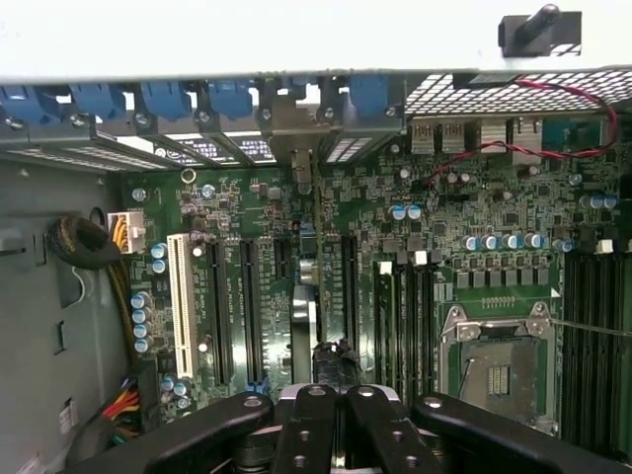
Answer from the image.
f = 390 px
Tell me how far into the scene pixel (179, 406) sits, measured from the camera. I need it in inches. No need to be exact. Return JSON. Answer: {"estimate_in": 10}
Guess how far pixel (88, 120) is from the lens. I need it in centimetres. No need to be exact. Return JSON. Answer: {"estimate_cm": 13}
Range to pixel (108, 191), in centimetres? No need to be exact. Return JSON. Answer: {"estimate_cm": 23}
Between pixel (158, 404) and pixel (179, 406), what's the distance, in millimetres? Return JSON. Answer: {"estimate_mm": 14}
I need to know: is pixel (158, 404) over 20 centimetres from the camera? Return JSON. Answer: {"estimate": true}
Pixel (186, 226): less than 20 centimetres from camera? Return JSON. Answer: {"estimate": false}
